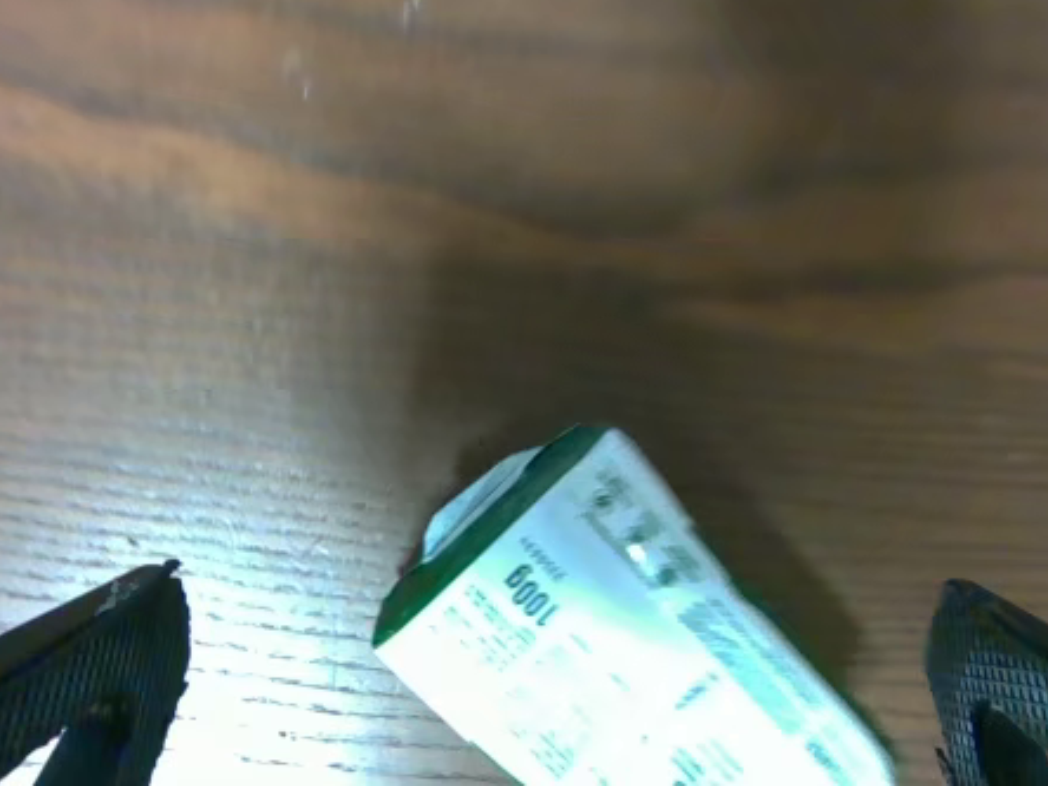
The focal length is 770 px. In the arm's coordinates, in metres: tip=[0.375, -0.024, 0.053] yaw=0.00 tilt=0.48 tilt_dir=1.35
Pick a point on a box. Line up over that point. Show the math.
Box: at (572, 633)
Where the gripper would land: (523, 568)
Error right in the picture ~ 0.009 m
Error up in the picture ~ -0.011 m
Picture right, in the arm's axes = (cos(yaw), sin(yaw)) = (cos(0.00), sin(0.00)) = (1.000, 0.000)
Picture up, in the arm's axes = (-sin(yaw), cos(yaw)) = (0.000, 1.000)
Move = error right * picture right + error up * picture up = 0.009 * (1.000, 0.000) + (-0.011) * (0.000, 1.000) = (0.009, -0.011) m
Target = tip + move = (0.375, -0.024) + (0.009, -0.011) = (0.384, -0.035) m
Distance to move = sqrt(0.009**2 + (-0.011)**2) = 0.014 m
Lined up before moving (within 0.02 m)? 0.014 < 0.02, so yes
